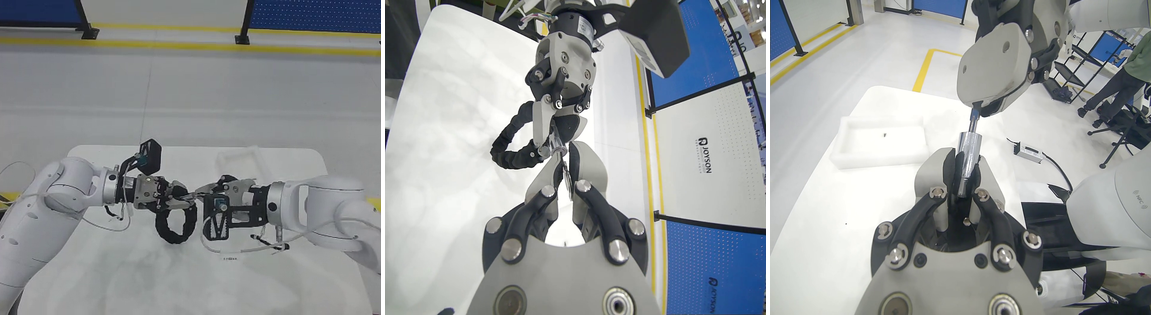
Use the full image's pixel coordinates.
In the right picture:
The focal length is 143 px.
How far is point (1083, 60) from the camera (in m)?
1.929
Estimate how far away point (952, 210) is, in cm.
10.3
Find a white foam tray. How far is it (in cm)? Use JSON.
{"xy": [879, 143], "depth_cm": 43.5}
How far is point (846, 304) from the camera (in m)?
0.238
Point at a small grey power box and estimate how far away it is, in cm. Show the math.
Location: (1028, 152)
Edges: (1014, 146), (1042, 158)
Size in pixels = √((1042 - 1014)² + (158 - 146)²) = 30 px
Physical size ≈ 29.3 cm
Depth = focal length · physical size / size in pixels = 143 · 29.3 / 30 = 139.7 cm
